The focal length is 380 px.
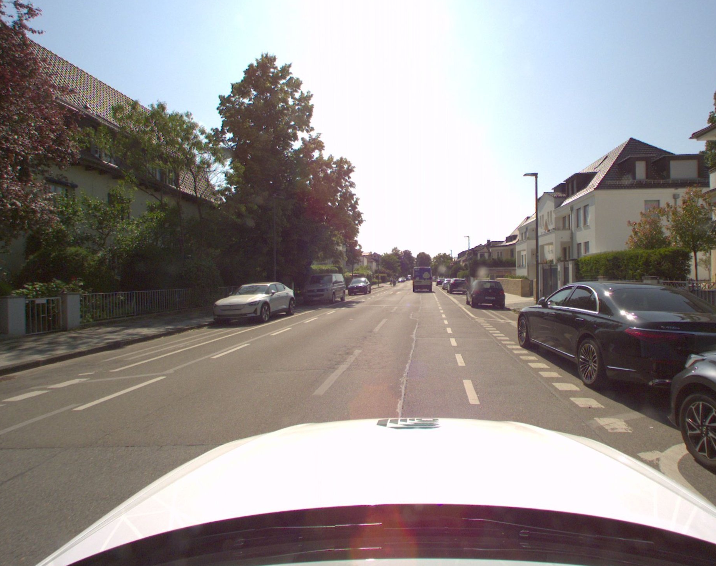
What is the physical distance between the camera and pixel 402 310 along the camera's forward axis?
17.4m

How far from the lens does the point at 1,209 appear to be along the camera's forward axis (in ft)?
31.7

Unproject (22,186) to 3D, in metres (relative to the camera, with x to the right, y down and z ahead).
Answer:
(-7.65, -2.21, 9.68)

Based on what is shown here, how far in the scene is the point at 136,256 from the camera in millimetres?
16643

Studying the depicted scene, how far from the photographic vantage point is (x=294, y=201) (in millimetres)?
26237

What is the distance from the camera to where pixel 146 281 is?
54.5ft

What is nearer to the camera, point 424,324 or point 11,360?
point 11,360

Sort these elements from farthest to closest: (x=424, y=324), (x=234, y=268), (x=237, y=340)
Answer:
(x=234, y=268) > (x=424, y=324) > (x=237, y=340)

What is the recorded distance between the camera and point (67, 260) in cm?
1498

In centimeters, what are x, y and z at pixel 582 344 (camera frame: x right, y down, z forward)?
(333, 91, 526)

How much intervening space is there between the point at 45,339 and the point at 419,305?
14443 millimetres

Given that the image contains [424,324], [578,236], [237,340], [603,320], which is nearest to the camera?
[603,320]

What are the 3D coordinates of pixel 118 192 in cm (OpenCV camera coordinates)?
(-1075, -407, 1859)

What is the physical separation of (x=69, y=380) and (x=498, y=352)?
7.37 metres

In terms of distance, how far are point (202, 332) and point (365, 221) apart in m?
20.6

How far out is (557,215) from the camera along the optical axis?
116ft

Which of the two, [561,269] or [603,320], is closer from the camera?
[603,320]

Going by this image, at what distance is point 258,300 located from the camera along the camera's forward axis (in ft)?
46.8

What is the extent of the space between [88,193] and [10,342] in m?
8.98

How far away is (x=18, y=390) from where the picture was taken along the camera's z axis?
6165mm

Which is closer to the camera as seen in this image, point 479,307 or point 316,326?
point 316,326

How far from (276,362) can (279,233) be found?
19.9 metres

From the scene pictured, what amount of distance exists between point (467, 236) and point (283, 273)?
65.9ft
